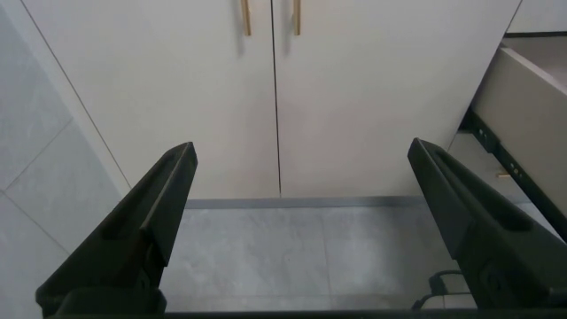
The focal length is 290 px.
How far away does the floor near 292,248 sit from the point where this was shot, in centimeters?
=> That's 79.9 centimeters.
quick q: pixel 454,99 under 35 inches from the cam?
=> Yep
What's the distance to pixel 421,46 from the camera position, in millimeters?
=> Depth: 511 millimeters.
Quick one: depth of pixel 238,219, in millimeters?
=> Depth: 874 millimeters.
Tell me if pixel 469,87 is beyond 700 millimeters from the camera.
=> Nope
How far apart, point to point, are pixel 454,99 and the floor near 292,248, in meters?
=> approx 0.541 meters
